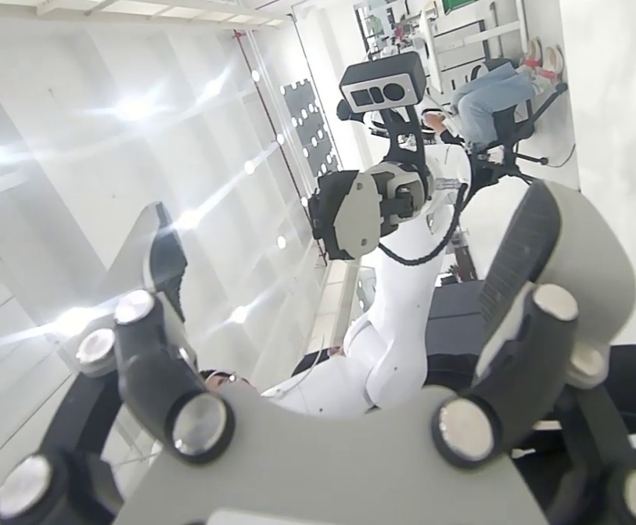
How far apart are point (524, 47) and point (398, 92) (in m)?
2.49

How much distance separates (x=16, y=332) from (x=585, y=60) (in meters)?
5.42

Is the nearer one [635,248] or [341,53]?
[635,248]

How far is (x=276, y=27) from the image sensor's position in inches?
250.25

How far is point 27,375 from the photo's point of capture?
14.466 ft

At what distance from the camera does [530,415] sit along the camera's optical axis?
67 mm

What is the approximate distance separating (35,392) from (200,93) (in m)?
4.58

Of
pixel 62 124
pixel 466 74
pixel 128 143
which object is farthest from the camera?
pixel 128 143

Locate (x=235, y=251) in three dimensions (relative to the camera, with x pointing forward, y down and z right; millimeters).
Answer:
(6380, -283, -1431)

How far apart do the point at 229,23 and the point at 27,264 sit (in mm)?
5136

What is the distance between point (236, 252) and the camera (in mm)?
6406

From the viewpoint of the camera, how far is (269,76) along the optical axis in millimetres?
6796

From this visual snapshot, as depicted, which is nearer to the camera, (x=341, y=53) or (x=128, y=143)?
(x=128, y=143)

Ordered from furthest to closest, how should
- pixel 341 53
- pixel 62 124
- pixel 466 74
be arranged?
pixel 341 53 > pixel 62 124 > pixel 466 74

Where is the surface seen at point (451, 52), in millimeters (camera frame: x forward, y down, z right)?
(2530, -1757, 1128)

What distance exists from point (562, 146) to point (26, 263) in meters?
5.35

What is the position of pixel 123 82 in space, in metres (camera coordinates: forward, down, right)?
(4.670, -2.599, -2.805)

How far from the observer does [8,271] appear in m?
4.14

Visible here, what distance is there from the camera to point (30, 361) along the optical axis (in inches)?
174.05

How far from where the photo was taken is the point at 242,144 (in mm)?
6490

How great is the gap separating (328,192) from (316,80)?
288.66 inches

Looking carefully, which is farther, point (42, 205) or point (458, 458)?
point (42, 205)

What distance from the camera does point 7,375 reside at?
4264 mm
